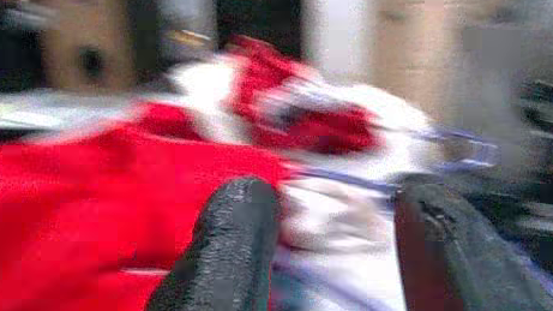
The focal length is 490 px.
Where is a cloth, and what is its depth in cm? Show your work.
Location: (292, 111)
Edges: (235, 78), (359, 150)
Apparent span = √((359 − 235)² + (150 − 78)²) = 143 px
Actual span ≈ 23.9 cm
Depth = focal length × actual span / apparent span = 490 × 23.9 / 143 = 81.9 cm
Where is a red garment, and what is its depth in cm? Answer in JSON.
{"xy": [24, 307], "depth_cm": 23.0}
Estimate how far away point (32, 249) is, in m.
0.253
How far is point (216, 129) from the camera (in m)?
0.782
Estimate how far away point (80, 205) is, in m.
0.296
